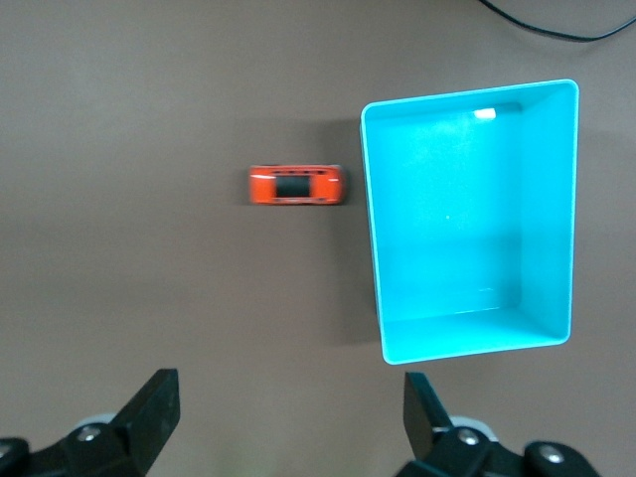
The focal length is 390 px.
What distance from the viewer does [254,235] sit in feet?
1.814

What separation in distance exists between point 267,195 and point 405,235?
0.206 meters

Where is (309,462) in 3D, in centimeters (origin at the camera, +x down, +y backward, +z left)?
(37.4, -64.1, 1.8)

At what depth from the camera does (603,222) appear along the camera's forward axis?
558 mm

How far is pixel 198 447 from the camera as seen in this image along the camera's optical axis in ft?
2.069

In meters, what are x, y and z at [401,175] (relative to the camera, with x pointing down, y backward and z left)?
(-0.090, -0.535, -0.114)

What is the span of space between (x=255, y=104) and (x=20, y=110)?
0.314 metres

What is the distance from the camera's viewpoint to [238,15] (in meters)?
0.488

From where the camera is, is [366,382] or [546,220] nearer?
[546,220]

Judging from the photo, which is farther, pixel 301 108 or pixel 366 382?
pixel 366 382

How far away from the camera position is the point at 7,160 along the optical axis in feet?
1.714

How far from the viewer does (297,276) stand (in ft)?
1.864

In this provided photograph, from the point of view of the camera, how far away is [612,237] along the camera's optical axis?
56.4cm

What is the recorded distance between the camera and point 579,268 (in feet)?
1.884

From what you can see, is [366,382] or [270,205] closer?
[270,205]

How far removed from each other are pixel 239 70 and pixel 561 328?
530 millimetres

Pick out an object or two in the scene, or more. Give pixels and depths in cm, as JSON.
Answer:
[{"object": "box", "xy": [466, 229], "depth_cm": 55.4}, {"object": "bus", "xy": [297, 185], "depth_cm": 48.7}]

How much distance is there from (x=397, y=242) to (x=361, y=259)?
58mm
